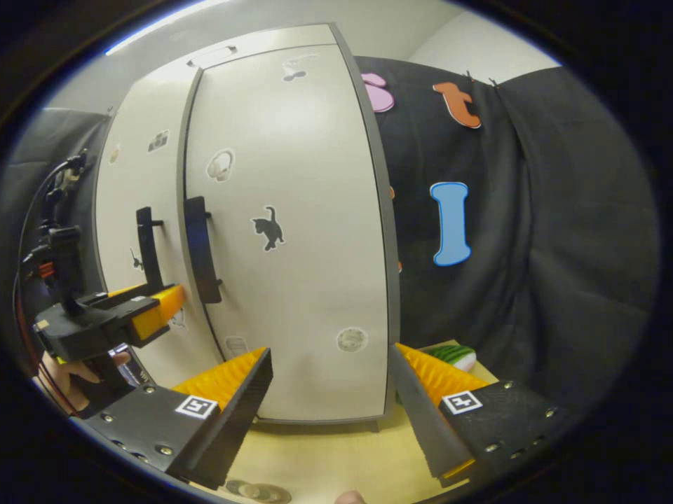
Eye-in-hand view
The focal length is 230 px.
<question>The surface at (457, 395) to the surface at (412, 225), how far?</question>
<answer>Approximately 60.9 cm.</answer>
<question>The surface at (256, 305) to the surface at (212, 129), how far?</question>
<answer>Approximately 29.3 cm.</answer>
<question>The surface at (202, 379) to the surface at (451, 356), how far?</question>
<answer>Approximately 56.3 cm.</answer>
<question>Which sits closer to the camera, the surface at (264, 324) or the surface at (202, 379), in this frame?</question>
<answer>The surface at (202, 379).</answer>
